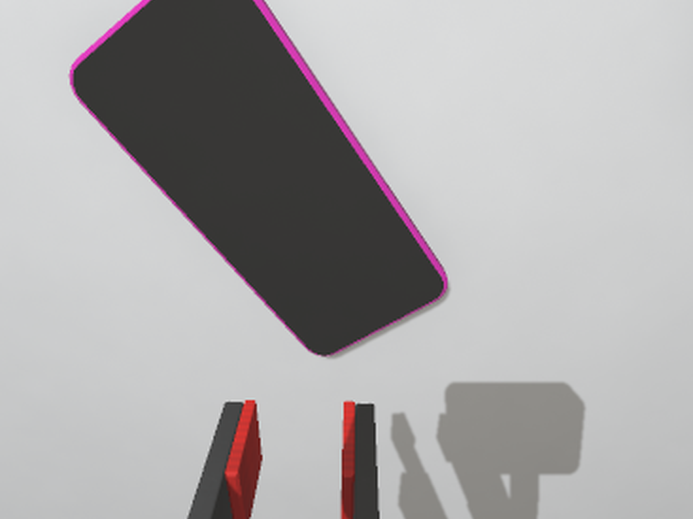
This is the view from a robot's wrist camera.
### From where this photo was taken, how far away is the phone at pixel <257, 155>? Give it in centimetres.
about 18.9 centimeters

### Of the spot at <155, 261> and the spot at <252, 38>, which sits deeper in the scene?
the spot at <155, 261>

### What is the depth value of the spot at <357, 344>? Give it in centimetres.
about 24.1 centimeters

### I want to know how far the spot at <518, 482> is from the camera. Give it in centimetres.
about 28.7 centimeters

